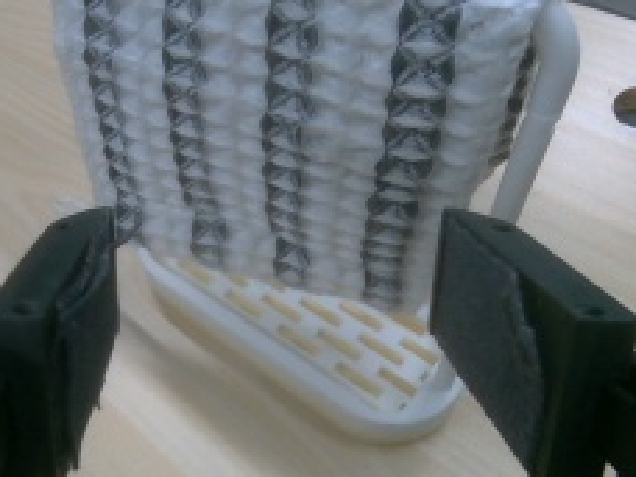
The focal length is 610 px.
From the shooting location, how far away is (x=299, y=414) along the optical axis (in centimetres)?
27.2

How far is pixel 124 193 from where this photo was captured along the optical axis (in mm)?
227

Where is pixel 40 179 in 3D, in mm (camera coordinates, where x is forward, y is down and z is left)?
(352, -36, 171)

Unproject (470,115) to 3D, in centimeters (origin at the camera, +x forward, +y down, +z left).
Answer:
(14.2, -2.8, -3.3)

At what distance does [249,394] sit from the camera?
0.905ft

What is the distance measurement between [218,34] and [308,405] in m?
0.174

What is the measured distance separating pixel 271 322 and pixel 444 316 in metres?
0.189

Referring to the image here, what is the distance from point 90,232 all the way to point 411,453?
0.213m

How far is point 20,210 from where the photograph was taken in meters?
0.338

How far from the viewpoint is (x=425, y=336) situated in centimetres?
28.2

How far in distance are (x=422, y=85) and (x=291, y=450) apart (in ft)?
0.582

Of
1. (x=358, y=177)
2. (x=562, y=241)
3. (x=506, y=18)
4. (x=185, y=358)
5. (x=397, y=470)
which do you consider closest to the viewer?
(x=506, y=18)

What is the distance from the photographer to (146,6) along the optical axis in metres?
0.164

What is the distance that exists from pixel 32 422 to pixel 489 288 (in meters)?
0.062

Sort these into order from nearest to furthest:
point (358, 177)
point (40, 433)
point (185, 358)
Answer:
point (40, 433), point (358, 177), point (185, 358)

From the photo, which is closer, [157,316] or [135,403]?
[135,403]

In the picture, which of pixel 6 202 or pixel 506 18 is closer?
pixel 506 18

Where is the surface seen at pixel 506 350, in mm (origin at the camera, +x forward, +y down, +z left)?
(85, 14, -24)

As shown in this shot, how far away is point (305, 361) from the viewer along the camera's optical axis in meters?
0.264

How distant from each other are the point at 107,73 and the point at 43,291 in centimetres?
13.8

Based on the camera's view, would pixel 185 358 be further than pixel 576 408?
Yes

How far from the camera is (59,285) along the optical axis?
0.069 metres

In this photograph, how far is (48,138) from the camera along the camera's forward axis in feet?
1.228
